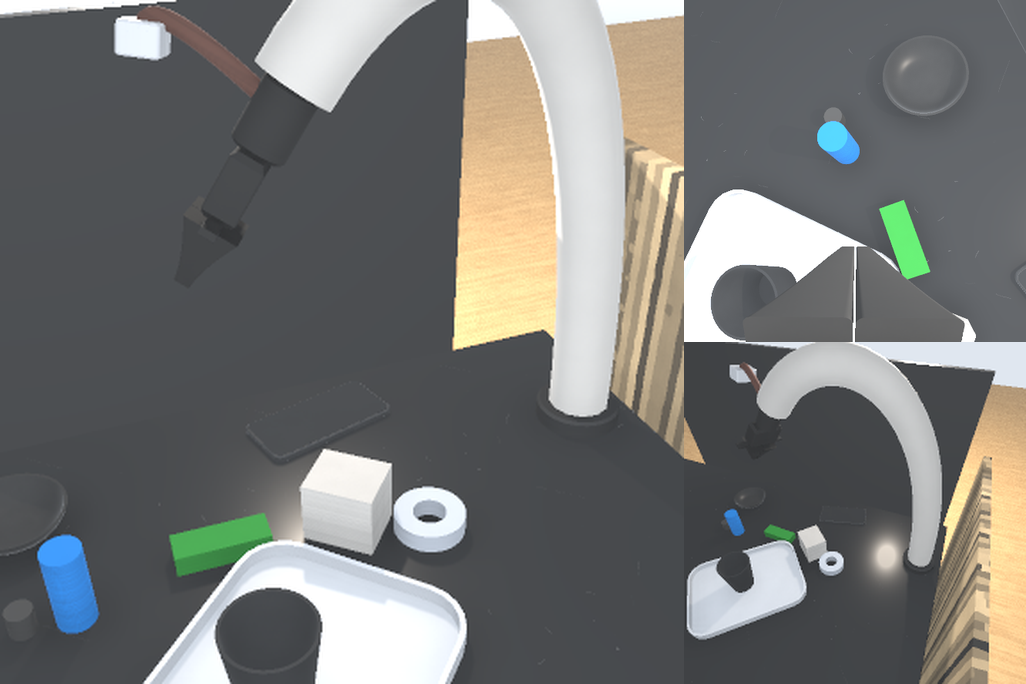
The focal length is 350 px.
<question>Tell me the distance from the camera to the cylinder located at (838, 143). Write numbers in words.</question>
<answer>thirty-nine centimetres</answer>
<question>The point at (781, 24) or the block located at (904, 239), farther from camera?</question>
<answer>the point at (781, 24)</answer>
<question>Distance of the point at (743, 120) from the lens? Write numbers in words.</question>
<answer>fifty-one centimetres</answer>
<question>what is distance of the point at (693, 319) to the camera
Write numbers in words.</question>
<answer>forty-seven centimetres</answer>
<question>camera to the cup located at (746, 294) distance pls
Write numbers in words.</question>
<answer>forty-three centimetres</answer>
